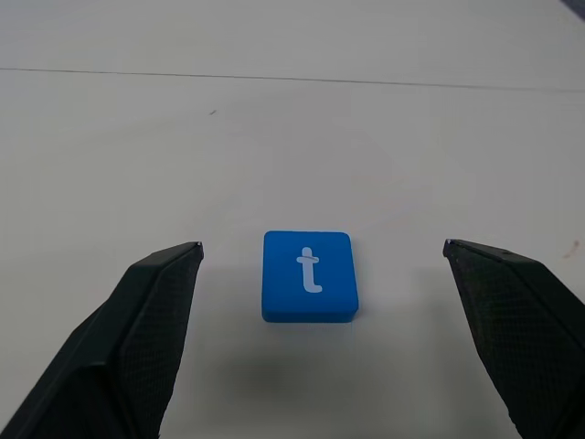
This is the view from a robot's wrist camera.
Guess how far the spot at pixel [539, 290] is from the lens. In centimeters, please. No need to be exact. About 7 centimeters.
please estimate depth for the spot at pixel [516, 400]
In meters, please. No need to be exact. That's 0.07 meters.
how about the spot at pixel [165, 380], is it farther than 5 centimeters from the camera yes
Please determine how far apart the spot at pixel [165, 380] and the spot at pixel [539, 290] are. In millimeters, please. Close to 76 millimeters.
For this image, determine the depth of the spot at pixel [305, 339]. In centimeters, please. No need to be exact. Depth: 12 centimeters.
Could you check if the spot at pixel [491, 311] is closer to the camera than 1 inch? no
